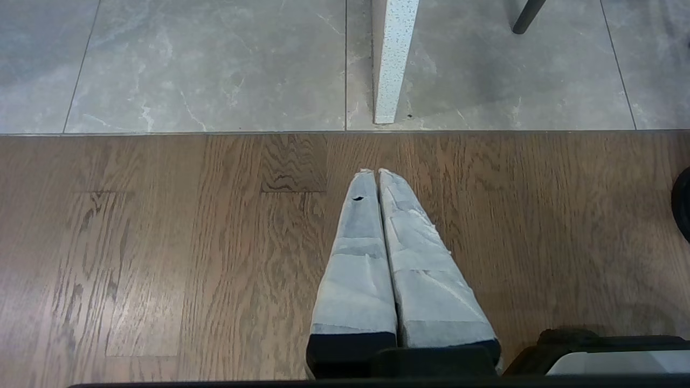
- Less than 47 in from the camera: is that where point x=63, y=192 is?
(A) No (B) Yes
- (B)
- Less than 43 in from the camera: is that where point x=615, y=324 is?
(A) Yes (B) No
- (A)
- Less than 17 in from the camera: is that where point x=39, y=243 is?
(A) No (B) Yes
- (A)
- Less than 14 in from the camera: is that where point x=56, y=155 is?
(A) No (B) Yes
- (A)
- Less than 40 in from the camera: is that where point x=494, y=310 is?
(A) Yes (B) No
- (A)
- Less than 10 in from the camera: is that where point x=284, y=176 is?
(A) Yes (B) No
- (B)
